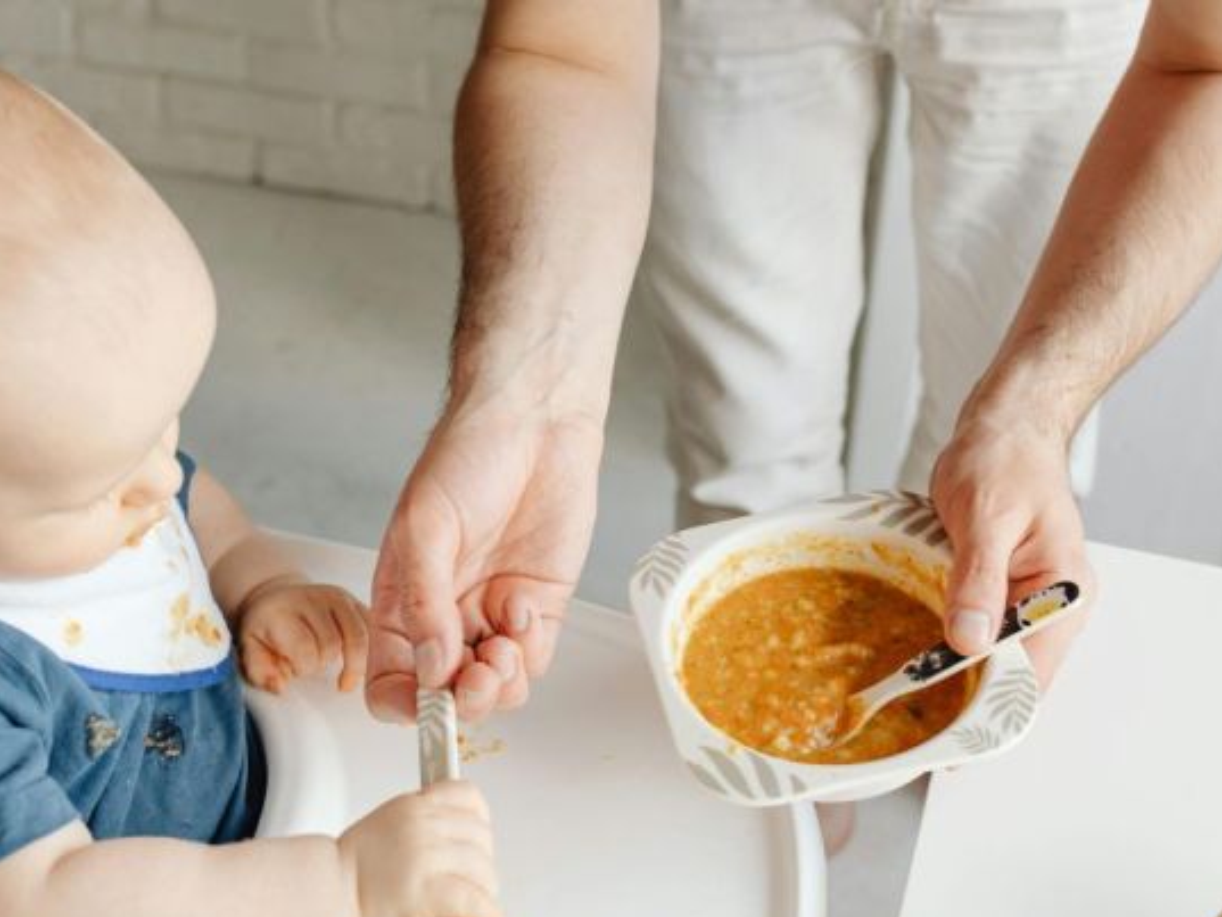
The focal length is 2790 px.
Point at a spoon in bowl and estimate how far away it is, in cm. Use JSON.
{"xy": [952, 658], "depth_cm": 113.4}
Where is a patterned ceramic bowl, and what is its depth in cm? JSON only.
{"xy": [818, 542], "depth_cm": 119.0}
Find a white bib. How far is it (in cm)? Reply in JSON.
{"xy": [60, 613], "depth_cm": 111.7}
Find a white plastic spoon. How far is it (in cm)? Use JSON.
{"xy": [433, 770], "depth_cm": 108.9}
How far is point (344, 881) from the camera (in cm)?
106.7
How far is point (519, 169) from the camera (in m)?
1.39
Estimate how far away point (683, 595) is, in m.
1.17
